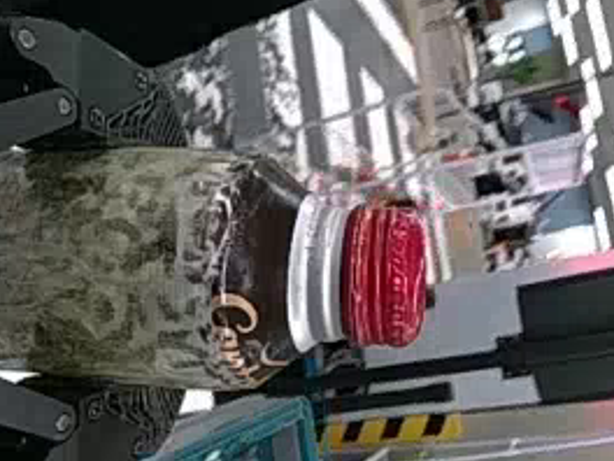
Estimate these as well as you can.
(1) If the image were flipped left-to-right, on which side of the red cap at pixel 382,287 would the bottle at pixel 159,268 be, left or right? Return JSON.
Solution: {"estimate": "right"}
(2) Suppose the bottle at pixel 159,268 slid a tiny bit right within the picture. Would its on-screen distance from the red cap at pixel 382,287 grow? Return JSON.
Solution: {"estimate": "no"}
